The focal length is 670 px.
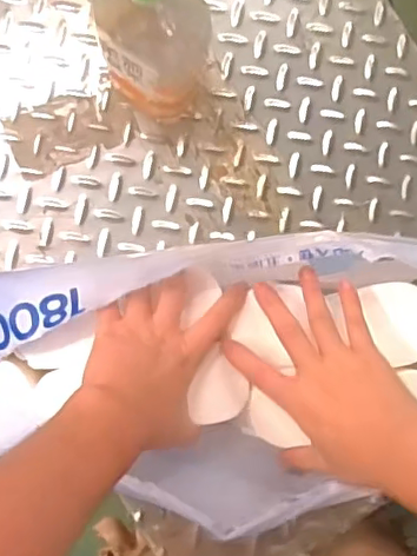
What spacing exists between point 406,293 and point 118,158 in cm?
31.2

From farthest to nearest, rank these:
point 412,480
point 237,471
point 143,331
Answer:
point 237,471 → point 143,331 → point 412,480

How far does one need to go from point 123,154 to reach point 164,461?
0.985ft

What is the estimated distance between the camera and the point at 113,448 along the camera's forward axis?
1.271ft

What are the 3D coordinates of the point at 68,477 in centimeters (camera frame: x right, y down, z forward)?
(-7.0, 10.0, 33.7)

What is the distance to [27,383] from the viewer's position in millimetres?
507

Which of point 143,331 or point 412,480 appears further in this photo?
point 143,331

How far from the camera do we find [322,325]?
0.486 m

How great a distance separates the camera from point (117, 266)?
1.620 ft

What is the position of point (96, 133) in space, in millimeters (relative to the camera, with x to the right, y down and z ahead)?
(-113, -145, 665)

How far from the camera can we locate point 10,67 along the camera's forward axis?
2.209 feet

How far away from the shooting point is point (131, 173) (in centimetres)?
66.7

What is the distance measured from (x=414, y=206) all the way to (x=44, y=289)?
38.8cm

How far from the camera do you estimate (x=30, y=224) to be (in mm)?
657

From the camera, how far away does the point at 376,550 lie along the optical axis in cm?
68.0

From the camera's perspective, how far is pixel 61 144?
26.15 inches

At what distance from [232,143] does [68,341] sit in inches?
10.89

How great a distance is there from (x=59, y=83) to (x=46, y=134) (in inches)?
2.15

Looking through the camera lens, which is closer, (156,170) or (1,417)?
(1,417)

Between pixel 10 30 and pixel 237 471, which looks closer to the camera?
pixel 237 471

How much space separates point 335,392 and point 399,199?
29.6cm

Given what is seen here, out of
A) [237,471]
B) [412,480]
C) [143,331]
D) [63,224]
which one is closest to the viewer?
[412,480]

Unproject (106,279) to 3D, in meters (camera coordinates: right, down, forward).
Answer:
(-0.075, 0.001, 0.488)
